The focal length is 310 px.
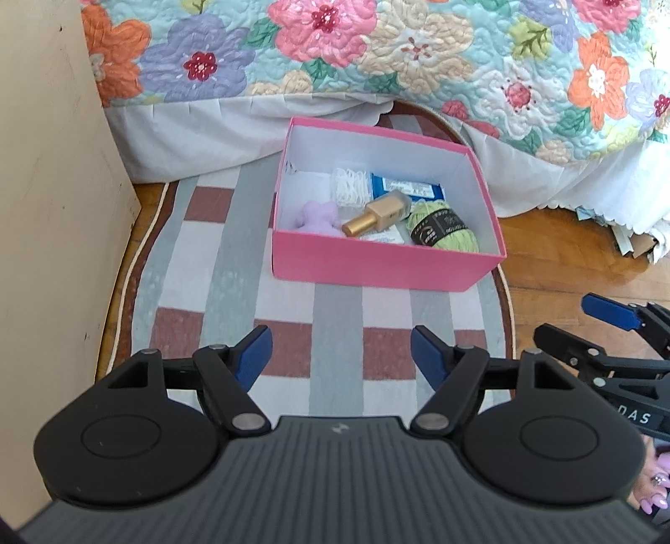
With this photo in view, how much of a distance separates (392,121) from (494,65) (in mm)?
241

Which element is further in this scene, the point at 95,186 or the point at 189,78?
the point at 189,78

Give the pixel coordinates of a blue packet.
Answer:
(406,191)

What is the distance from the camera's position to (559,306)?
0.484m

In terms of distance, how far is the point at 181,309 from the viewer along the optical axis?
0.359 meters

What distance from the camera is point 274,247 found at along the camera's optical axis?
0.339 meters

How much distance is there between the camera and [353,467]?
0.156 ft

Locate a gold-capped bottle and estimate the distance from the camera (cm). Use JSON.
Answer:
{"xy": [379, 216], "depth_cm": 42.6}

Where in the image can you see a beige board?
[46,176]

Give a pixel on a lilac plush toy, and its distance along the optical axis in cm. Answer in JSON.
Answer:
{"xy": [318, 216], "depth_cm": 42.5}

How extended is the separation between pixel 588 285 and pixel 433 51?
58.2cm

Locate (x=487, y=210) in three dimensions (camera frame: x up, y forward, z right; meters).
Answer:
(0.068, 0.406, 0.211)

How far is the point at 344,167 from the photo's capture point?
0.499 m

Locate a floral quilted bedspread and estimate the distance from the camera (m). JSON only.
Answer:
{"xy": [419, 55], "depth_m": 0.352}

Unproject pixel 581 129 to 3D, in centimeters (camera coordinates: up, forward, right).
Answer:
(20.0, 34.6, 37.7)

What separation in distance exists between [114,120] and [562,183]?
2.487 feet

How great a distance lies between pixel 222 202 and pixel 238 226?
2.17 inches

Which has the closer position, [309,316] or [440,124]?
[309,316]

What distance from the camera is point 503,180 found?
0.486 meters

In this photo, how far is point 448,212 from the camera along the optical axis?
1.401ft

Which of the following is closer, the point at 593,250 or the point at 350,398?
the point at 350,398

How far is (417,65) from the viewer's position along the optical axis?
0.369 m
